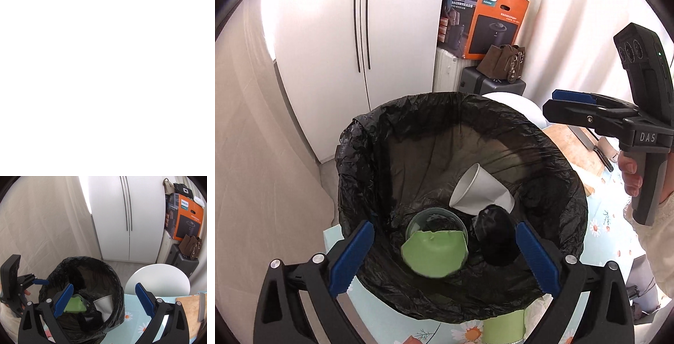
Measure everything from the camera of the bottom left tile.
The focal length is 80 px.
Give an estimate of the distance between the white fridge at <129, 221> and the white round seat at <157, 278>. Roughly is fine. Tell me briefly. Best guess: 33 inches.
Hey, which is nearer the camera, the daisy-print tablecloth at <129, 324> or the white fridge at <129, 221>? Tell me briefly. The daisy-print tablecloth sits closer.
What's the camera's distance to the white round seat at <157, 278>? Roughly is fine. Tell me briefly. The white round seat at <157, 278> sits about 12 inches away.
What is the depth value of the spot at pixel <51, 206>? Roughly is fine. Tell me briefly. About 16 inches.
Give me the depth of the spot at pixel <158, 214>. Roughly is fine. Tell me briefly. The camera is 26 inches from the spot at pixel <158, 214>.
